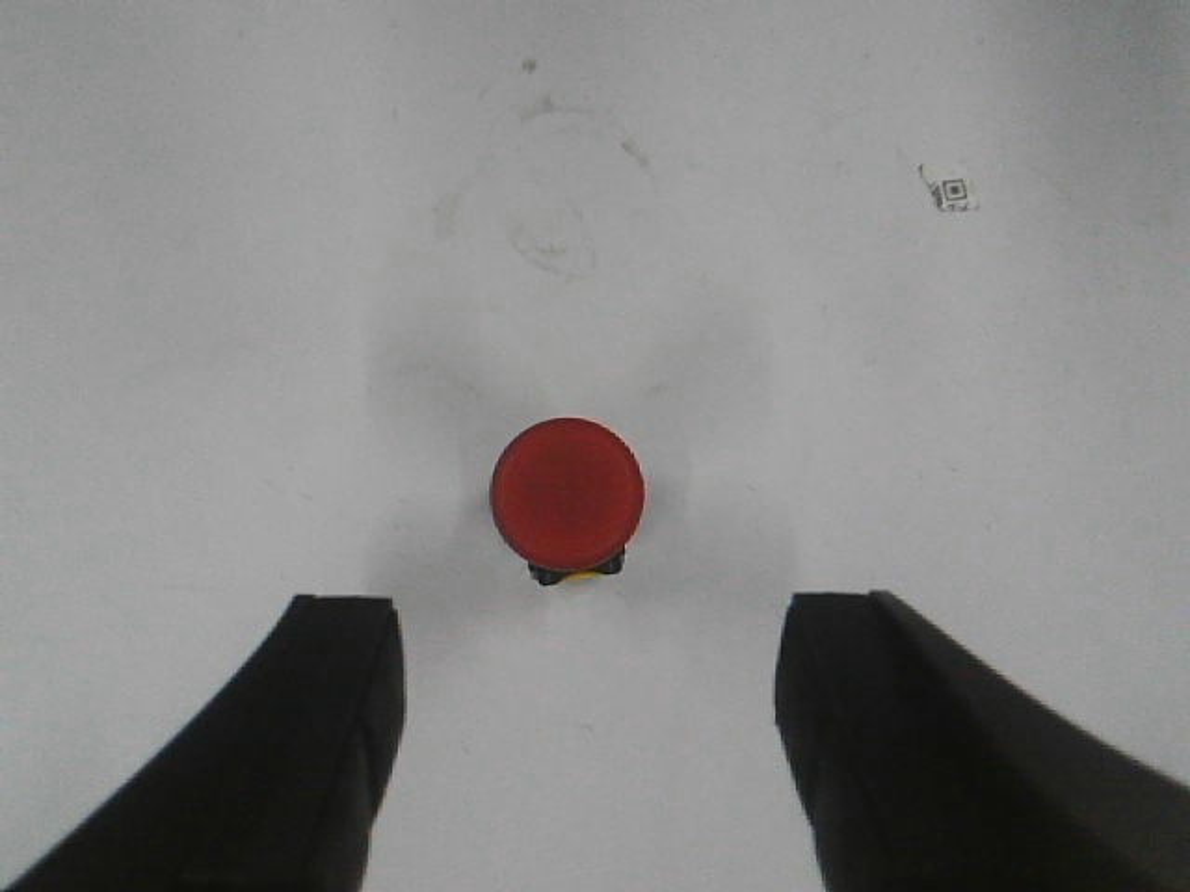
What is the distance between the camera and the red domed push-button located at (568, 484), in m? roughly 0.229 m
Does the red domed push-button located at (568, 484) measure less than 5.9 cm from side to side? yes
